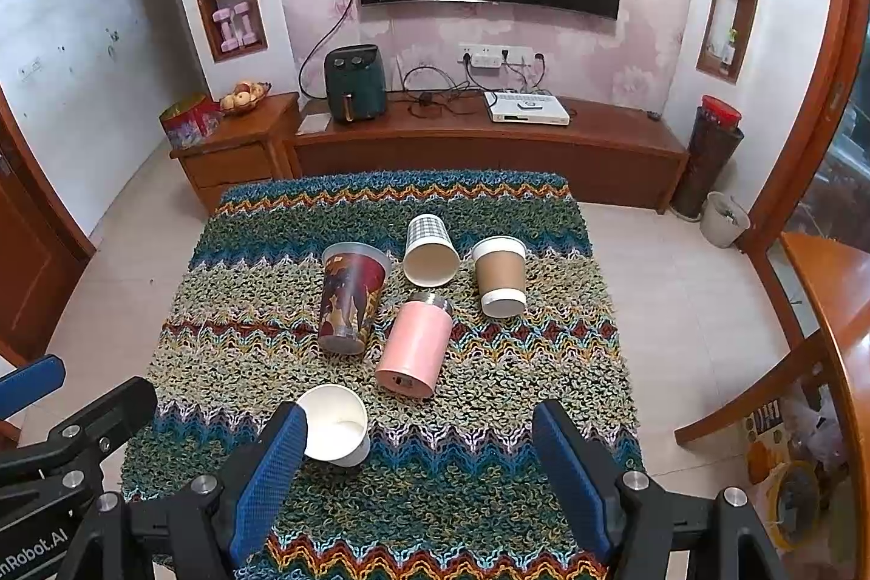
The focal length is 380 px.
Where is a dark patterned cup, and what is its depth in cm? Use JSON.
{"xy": [356, 268], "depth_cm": 42.3}
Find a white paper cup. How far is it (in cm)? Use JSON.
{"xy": [430, 263], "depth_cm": 46.7}
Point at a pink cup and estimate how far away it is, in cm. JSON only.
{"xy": [410, 364], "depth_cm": 36.7}
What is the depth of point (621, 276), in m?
1.317
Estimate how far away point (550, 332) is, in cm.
44.6
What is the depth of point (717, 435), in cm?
92.7
